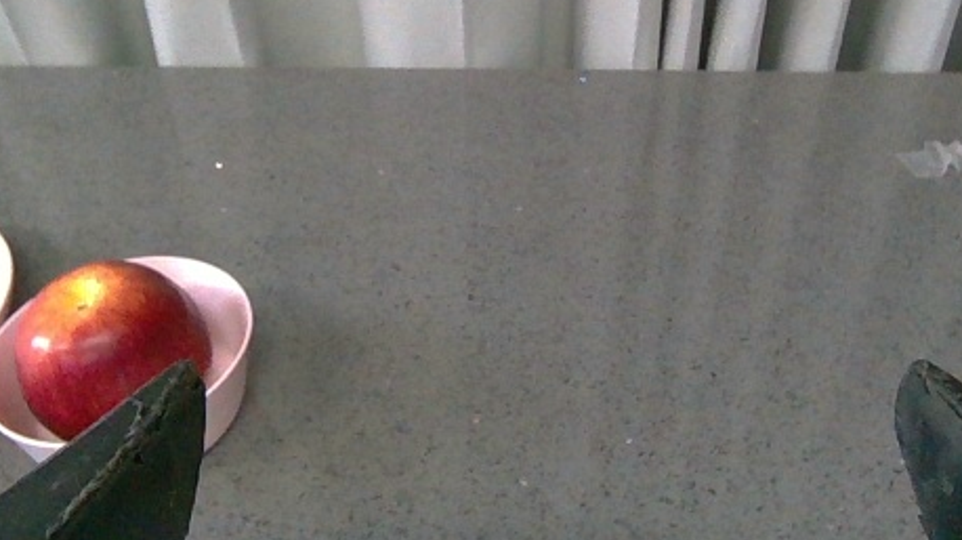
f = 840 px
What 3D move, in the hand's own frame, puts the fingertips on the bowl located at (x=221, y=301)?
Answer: It's 5.4 inches left, 7.2 inches down and 10.1 inches forward.
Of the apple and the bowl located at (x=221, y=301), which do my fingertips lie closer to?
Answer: The apple is closer.
